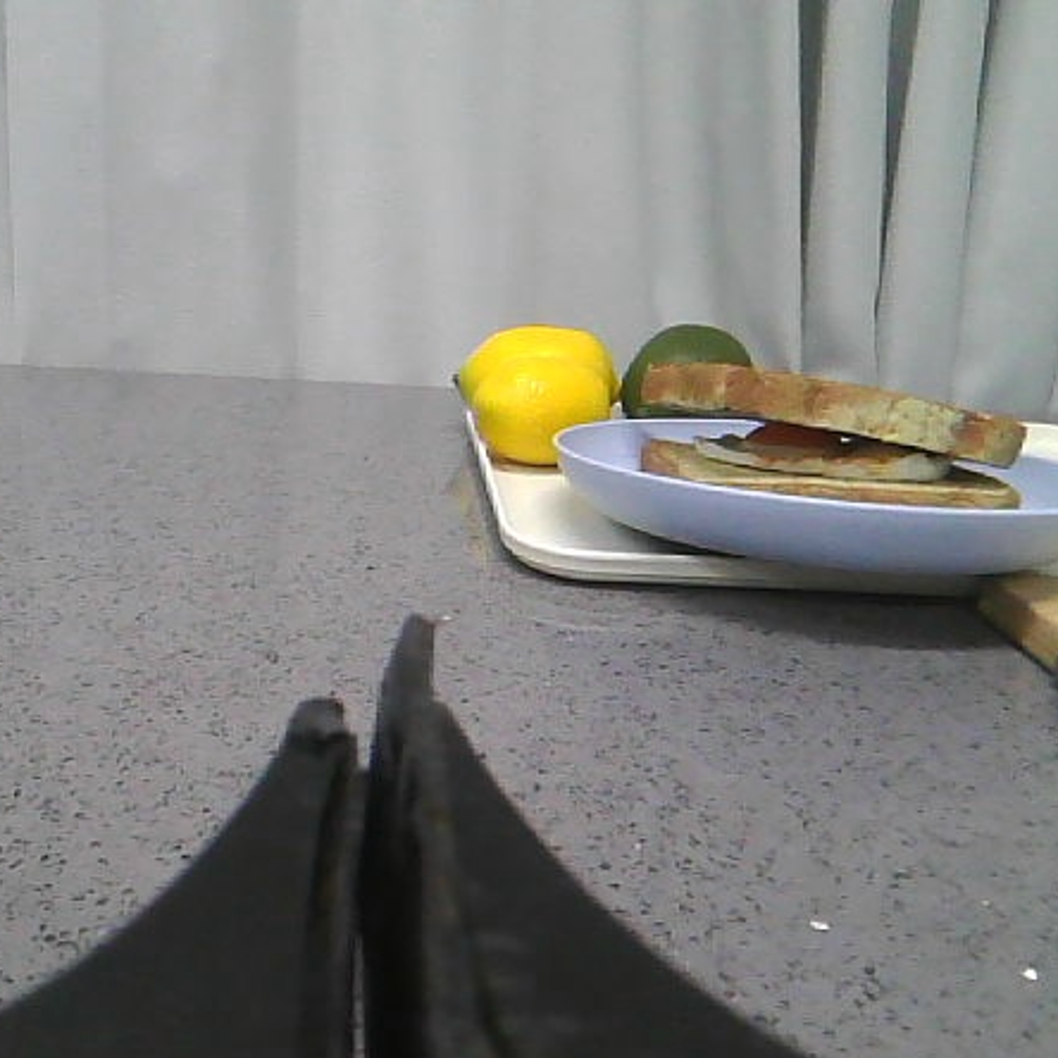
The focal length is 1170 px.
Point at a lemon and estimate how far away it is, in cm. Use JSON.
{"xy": [530, 399], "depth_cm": 58.1}
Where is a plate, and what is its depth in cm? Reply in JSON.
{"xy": [947, 537], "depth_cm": 39.9}
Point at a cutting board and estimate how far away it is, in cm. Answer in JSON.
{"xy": [1037, 608], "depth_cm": 41.3}
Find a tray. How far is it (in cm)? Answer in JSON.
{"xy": [544, 518], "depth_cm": 52.8}
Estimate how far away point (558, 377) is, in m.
0.590
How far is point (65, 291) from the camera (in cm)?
76.0
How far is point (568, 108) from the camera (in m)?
0.732
